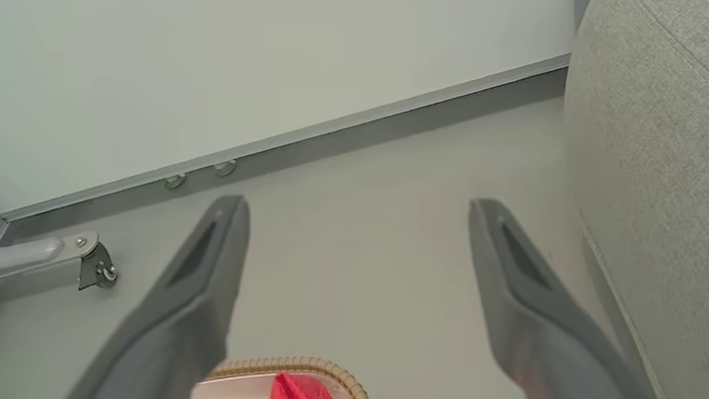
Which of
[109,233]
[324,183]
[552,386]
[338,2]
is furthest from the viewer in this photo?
[109,233]

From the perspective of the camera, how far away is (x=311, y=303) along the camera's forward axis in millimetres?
679

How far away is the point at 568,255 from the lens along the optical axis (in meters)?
0.613

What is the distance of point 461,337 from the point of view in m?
0.588

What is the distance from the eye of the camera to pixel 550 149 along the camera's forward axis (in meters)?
0.726

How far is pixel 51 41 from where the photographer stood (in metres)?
0.684

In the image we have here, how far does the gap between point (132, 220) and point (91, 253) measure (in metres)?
0.136

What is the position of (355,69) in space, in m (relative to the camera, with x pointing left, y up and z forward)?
(-0.001, 0.173, 0.730)

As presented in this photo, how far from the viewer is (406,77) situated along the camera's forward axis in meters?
0.743

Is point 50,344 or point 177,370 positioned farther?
point 50,344

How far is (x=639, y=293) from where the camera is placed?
1.210ft

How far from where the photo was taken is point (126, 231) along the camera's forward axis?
89.5 cm

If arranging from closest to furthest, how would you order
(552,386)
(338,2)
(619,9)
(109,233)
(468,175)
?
(552,386)
(619,9)
(338,2)
(468,175)
(109,233)

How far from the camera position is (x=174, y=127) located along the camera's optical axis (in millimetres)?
789

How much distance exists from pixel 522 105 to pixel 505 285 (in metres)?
0.759

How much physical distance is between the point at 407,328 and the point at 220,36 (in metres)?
0.422

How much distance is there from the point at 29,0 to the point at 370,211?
0.502 metres

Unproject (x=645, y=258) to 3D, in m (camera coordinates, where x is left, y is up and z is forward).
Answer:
(-0.175, -0.035, 0.341)

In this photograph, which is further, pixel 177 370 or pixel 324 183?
pixel 324 183

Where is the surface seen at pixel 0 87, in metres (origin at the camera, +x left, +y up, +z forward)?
(0.485, 0.153, 0.730)

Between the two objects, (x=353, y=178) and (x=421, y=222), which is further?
(x=353, y=178)

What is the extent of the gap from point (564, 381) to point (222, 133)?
2.516 feet

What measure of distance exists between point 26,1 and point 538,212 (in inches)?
26.32
